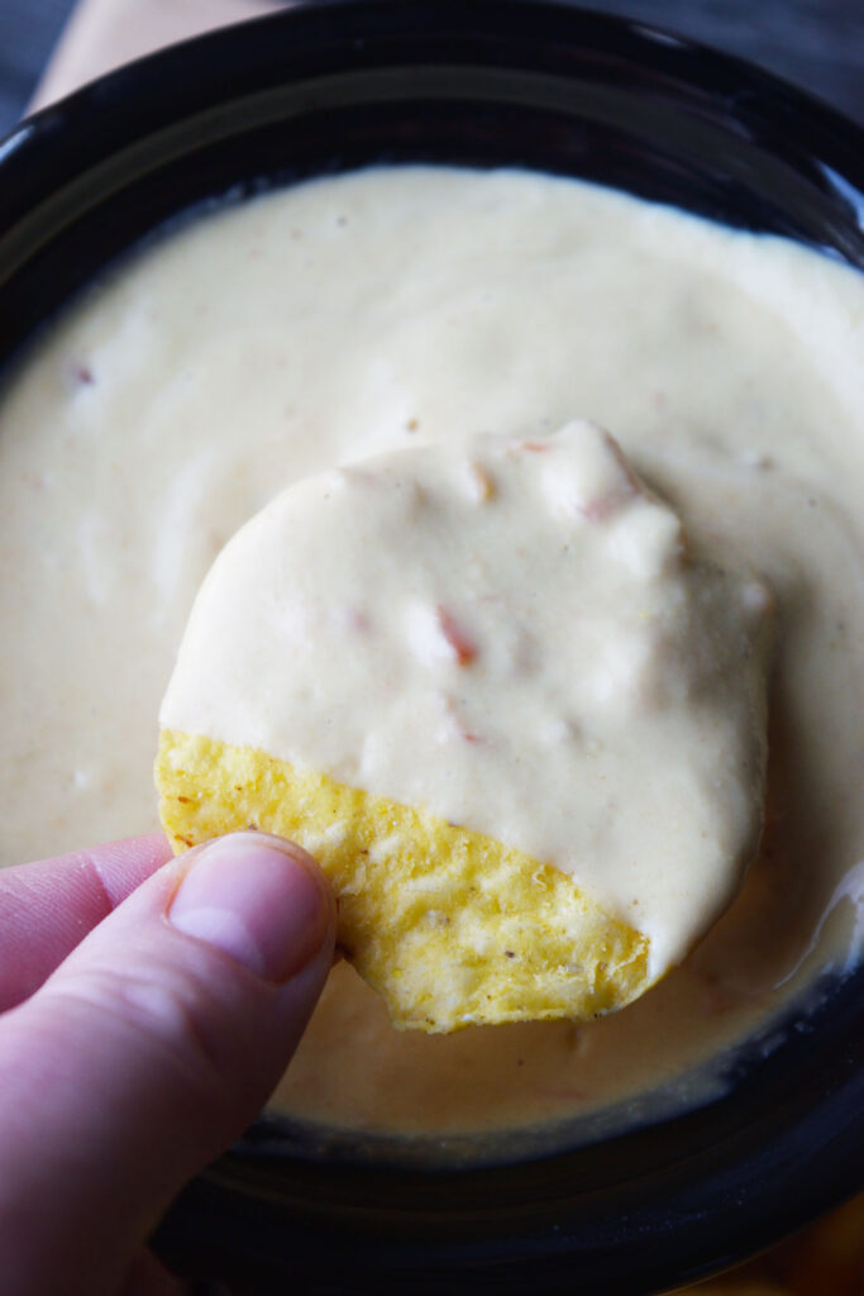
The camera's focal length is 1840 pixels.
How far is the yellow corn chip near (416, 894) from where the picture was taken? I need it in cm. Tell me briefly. In camera coordinates, the yellow corn chip near (416, 894) has a depth of 18.2 centimeters.
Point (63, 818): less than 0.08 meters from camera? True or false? false
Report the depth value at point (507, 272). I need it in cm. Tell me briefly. From the lens, point (507, 272) is about 22.4 centimeters away.
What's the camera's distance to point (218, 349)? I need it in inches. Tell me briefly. The estimated depth of point (218, 349) from the camera is 8.8 inches.
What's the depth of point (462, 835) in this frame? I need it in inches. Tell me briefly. Measured from the camera, point (462, 835) is 7.1 inches away.
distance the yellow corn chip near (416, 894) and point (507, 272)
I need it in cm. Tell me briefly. The distance of the yellow corn chip near (416, 894) from point (507, 272) is about 8.2 centimeters.
